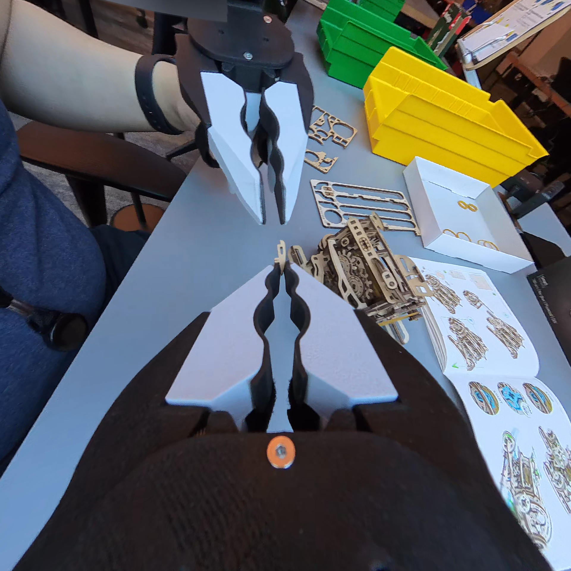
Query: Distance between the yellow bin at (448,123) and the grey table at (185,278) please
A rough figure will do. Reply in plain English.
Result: roughly 47 cm
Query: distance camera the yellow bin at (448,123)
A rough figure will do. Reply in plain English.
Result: It's roughly 39 cm from the lens.
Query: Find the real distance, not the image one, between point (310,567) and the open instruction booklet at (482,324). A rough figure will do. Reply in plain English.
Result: Best guess: 34 cm.
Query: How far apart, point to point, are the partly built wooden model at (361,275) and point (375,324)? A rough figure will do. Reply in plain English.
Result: About 12 cm, straight-line.
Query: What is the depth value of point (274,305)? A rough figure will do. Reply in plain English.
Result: It's roughly 24 cm from the lens.
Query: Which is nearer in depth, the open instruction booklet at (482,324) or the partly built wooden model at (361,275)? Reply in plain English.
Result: The partly built wooden model sits closer.
